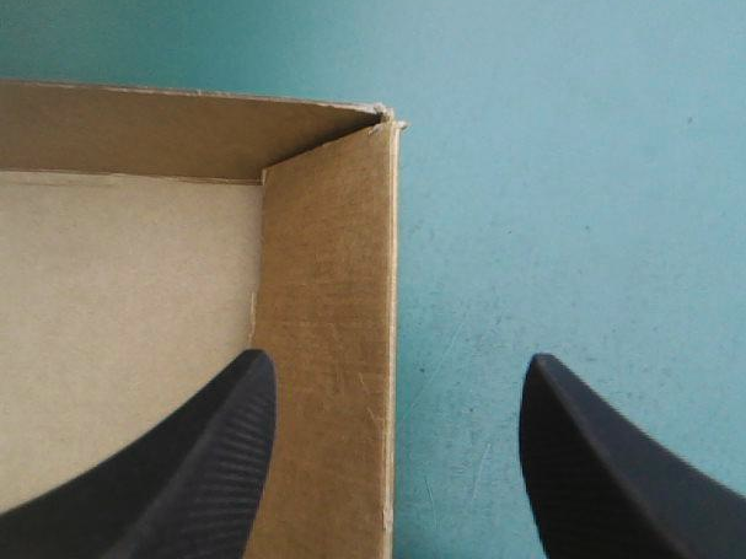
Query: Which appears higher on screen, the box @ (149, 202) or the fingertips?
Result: the box @ (149, 202)
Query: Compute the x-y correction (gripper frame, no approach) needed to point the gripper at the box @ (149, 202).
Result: 127 millimeters to the left, 22 millimeters down
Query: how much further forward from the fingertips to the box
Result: 198 millimeters
